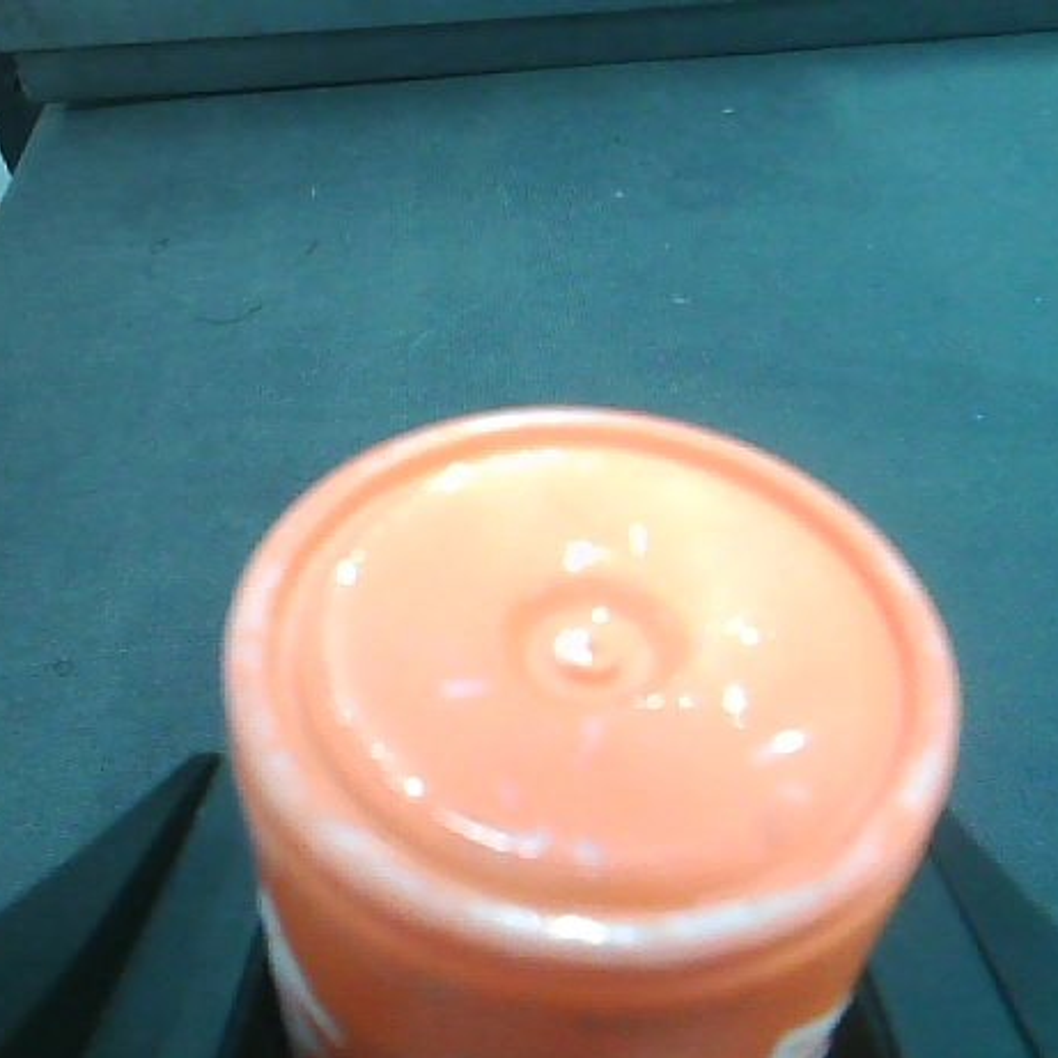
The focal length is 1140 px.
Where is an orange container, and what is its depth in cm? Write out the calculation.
Pixel: (593, 698)
Opposite edges: (235, 755), (953, 755)
Apparent size = 953 - 235 = 718 px
True size ~ 4.8 cm
Distance from the camera = focal length * true size / apparent size = 1140 * 4.8 / 718 = 7.6 cm
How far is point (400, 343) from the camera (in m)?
0.644
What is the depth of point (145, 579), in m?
0.536
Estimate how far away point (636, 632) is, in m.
0.082
